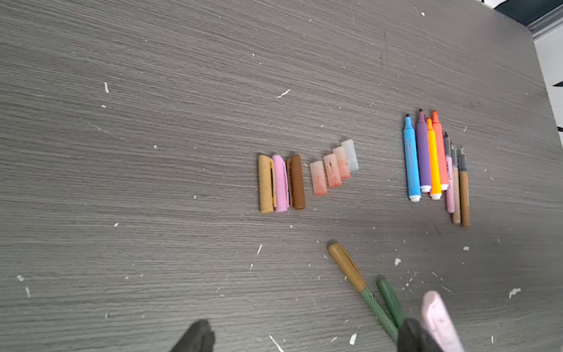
Operator: From where this photo was taken, how far away is pixel column 279, row 140?
(A) 23.0 in (B) 15.3 in
Robot: B
Operator: From where this photo was taken, how far away is pixel column 503, row 288?
(A) 19.5 in (B) 13.4 in
Robot: A
Operator: From where this photo was taken, how far away is pixel column 32, row 345?
(A) 10.4 in (B) 4.8 in (C) 2.2 in
Robot: A
